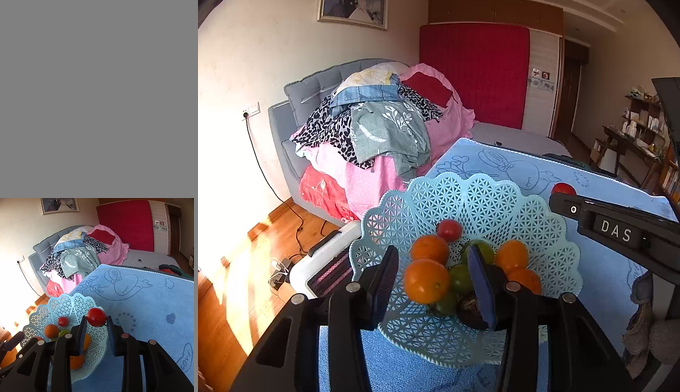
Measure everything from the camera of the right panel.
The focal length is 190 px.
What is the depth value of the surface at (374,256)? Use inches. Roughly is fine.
Approximately 7 inches.
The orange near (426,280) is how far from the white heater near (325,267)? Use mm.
Estimated: 460 millimetres.
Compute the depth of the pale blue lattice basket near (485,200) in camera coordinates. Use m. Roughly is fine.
Estimated at 0.25 metres.
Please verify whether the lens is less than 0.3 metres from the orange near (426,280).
yes
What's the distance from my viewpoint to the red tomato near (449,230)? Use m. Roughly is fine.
The depth is 0.21 metres.
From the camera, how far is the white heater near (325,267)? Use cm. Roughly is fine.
It's 45 centimetres away.
